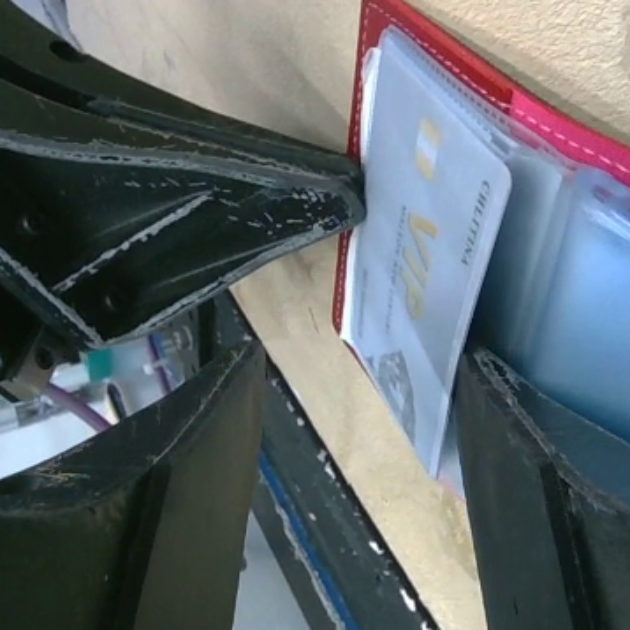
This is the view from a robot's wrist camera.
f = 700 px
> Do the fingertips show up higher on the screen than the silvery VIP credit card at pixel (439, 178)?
No.
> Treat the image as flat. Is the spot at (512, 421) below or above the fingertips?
The spot at (512, 421) appears below the fingertips in the image.
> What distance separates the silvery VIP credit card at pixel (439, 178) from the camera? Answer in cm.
13.5 cm, roughly.
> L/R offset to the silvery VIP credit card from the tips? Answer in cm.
My estimate is 1.7 cm right.
